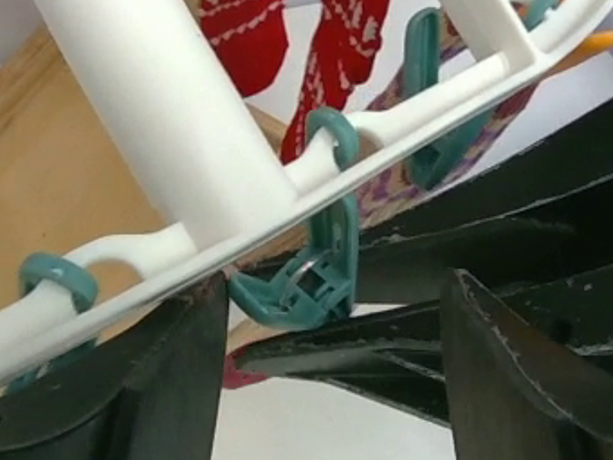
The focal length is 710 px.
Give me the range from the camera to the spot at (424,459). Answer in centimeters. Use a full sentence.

Relative to the camera, the spot at (424,459) sits at a depth of 55 cm.

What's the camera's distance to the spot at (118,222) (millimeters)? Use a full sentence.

Seen from the camera, the spot at (118,222) lies at a depth of 565 mm.

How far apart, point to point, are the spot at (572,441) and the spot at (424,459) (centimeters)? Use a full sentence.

As the crow flies, the spot at (572,441) to the spot at (424,459) is 51 cm.

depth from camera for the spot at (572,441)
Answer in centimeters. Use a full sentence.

The depth of the spot at (572,441) is 7 cm.

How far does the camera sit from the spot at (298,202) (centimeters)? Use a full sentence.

The estimated depth of the spot at (298,202) from the camera is 13 cm.

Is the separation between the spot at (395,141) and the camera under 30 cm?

Yes.

